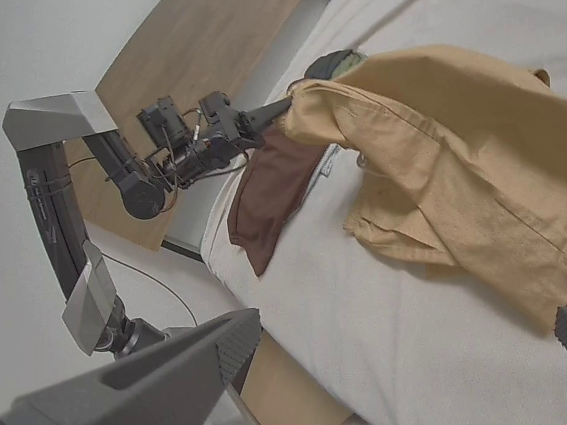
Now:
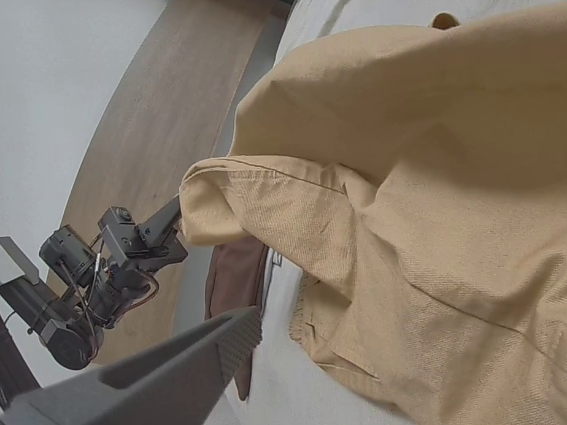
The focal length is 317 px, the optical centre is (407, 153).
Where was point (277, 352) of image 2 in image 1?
[315, 239]
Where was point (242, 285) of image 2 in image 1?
[288, 183]
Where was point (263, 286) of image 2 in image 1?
[306, 188]
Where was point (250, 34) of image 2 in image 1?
out of view
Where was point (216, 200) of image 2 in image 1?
[325, 112]
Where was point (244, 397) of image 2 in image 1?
[259, 274]
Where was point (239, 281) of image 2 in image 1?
[285, 180]
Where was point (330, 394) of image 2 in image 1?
[371, 269]
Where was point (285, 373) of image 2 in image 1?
[321, 255]
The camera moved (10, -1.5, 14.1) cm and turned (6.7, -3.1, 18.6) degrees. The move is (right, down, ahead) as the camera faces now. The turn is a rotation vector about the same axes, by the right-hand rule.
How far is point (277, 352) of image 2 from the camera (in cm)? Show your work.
In image 1: (315, 239)
Lens distortion: too large to triangulate
Estimated depth ≈ 34.7 cm
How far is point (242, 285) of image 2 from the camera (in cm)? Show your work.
In image 1: (288, 183)
Lens distortion: too large to triangulate
Estimated depth ≈ 43.9 cm
